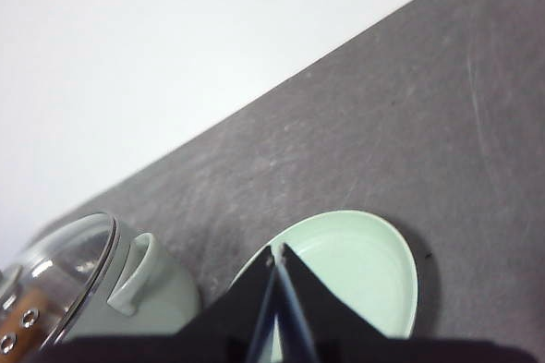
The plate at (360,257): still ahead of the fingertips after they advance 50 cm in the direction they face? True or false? false
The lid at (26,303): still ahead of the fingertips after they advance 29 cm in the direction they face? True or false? false
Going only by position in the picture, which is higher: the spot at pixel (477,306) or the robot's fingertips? the robot's fingertips
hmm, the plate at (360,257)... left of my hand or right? right
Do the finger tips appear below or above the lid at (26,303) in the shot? above
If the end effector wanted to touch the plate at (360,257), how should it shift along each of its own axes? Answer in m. 0.074 to the right, 0.128 down, 0.200 forward
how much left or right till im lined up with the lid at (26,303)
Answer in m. 0.205 to the left
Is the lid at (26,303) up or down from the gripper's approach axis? down
